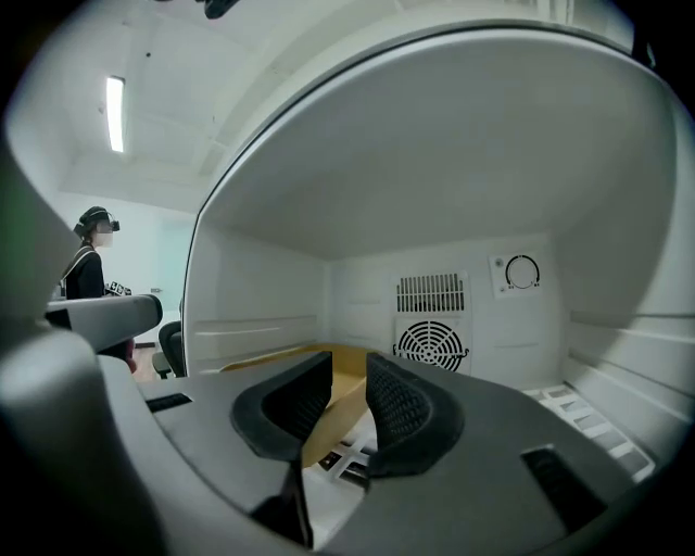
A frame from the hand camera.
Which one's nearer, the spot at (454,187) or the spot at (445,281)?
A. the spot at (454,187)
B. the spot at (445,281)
A
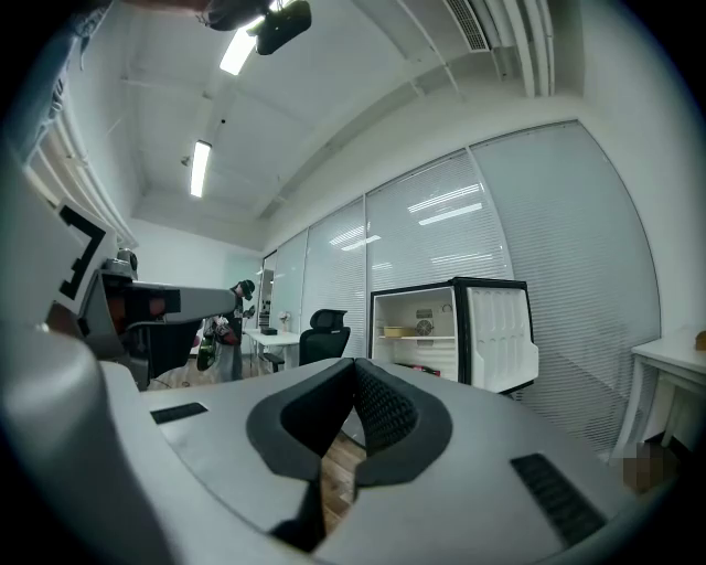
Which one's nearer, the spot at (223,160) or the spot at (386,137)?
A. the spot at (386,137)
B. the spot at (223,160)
A
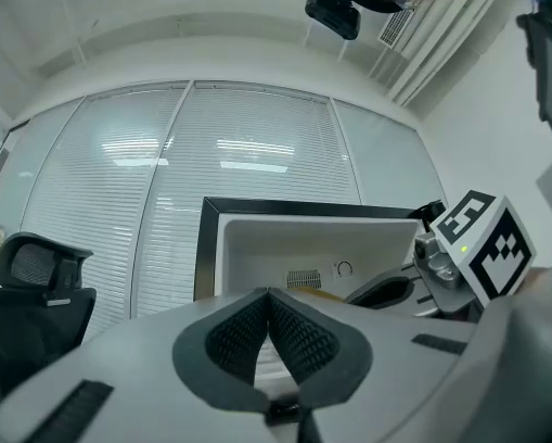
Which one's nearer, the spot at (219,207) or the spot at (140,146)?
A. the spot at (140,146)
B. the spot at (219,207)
B
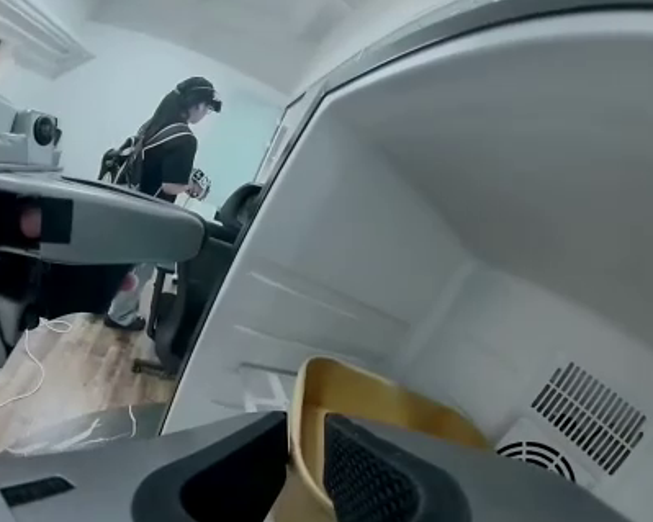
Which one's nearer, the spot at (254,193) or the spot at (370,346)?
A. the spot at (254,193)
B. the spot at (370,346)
B
